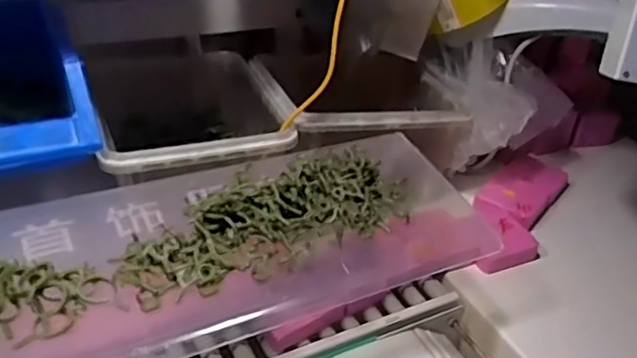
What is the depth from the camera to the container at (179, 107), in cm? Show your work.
Opposite edges: (96, 157), (297, 132)
True size across the line of sight: about 19.6 cm
Apparent size = sqrt((297 - 96)^2 + (157 - 132)^2) = 203 px
Focal length: about 600 px
Depth = focal length * true size / apparent size = 600 * 19.6 / 203 = 57.9 cm
